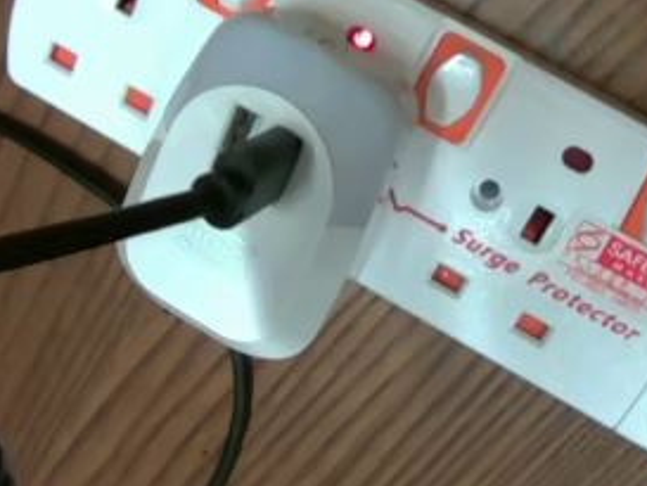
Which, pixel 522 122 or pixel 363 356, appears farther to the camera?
pixel 363 356

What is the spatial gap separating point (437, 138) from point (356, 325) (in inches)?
2.83

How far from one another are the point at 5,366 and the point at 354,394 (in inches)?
4.72

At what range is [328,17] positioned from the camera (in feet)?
0.558

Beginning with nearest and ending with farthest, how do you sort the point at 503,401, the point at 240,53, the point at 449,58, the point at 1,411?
the point at 240,53, the point at 449,58, the point at 503,401, the point at 1,411

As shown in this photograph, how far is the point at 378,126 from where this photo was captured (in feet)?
0.483

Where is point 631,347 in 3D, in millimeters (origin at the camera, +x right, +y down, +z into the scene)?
(70, 24, 169)

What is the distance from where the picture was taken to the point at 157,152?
0.519 ft

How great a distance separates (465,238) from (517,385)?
0.059 metres

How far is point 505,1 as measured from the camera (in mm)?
179

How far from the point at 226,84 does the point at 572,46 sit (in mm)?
86

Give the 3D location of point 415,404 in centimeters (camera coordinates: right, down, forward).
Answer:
(2.7, 4.6, 22.3)

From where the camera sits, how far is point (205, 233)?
157 mm

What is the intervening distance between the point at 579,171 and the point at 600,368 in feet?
0.153

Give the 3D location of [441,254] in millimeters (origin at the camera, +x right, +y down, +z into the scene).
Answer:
(28, 3, 178)

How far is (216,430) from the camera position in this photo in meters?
0.249

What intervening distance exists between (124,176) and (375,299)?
0.267ft

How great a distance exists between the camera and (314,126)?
143 millimetres

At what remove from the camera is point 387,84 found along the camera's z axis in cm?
15.0

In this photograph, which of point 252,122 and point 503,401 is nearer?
point 252,122

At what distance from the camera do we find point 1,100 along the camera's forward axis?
23.6 cm

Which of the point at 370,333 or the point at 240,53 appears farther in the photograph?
the point at 370,333

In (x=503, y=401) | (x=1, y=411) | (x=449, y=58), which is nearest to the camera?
(x=449, y=58)
